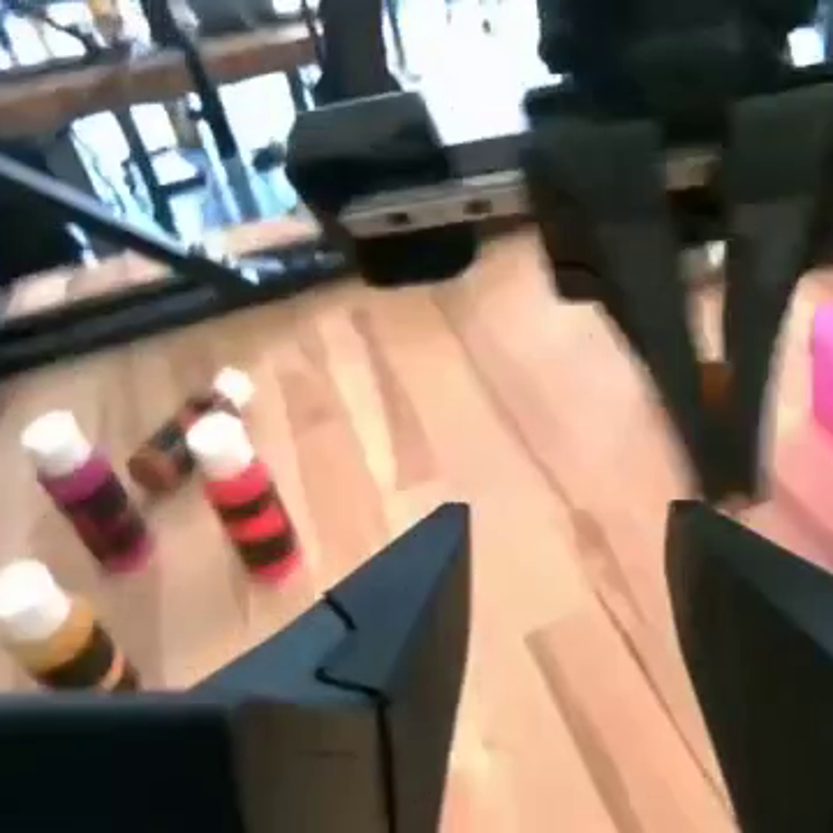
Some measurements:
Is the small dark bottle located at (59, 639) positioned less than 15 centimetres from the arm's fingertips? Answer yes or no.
no
